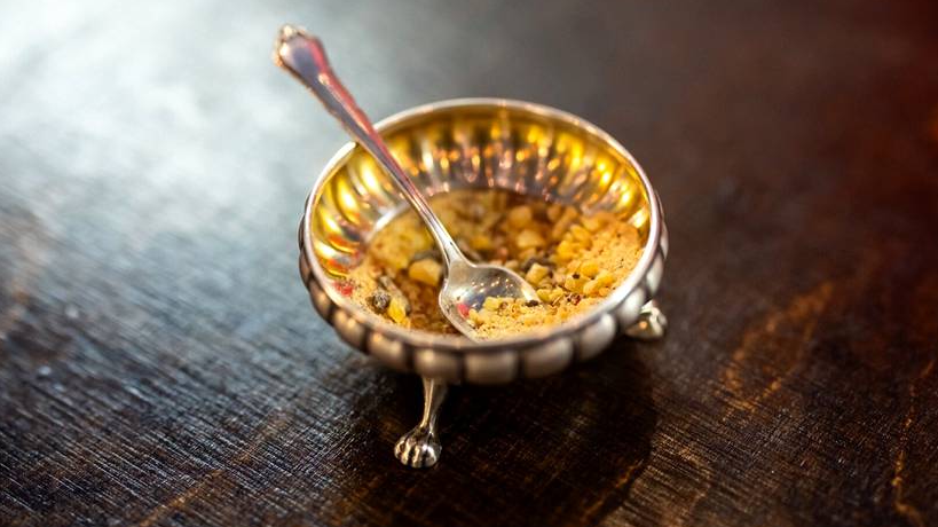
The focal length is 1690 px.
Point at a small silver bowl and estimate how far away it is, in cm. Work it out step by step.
Pixel: (481, 164)
Edges: (302, 277), (656, 198)
Apparent size = sqrt((656 - 302)^2 + (277 - 198)^2) = 363 px
Physical size: about 6.2 cm
Distance = focal length * physical size / apparent size = 1690 * 6.2 / 363 = 28.9 cm
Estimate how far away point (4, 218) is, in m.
0.323
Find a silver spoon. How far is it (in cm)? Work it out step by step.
Pixel: (357, 124)
Edges: (282, 28), (486, 298)
Apparent size = sqrt((486 - 282)^2 + (298 - 28)^2) = 338 px
Physical size: about 5.7 cm
Distance = focal length * physical size / apparent size = 1690 * 5.7 / 338 = 28.5 cm
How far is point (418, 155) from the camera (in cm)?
29.7
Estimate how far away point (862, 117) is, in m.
0.339
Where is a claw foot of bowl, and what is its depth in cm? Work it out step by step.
Pixel: (424, 432)
Edges: (412, 467), (439, 380)
Apparent size = sqrt((439 - 412)^2 + (467 - 380)^2) = 91 px
Physical size: about 1.5 cm
Distance = focal length * physical size / apparent size = 1690 * 1.5 / 91 = 27.9 cm
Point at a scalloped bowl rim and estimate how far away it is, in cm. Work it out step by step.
Pixel: (502, 341)
Edges: (302, 245), (660, 235)
Apparent size = sqrt((660 - 302)^2 + (245 - 235)^2) = 358 px
Physical size: about 5.5 cm
Distance = focal length * physical size / apparent size = 1690 * 5.5 / 358 = 26.0 cm
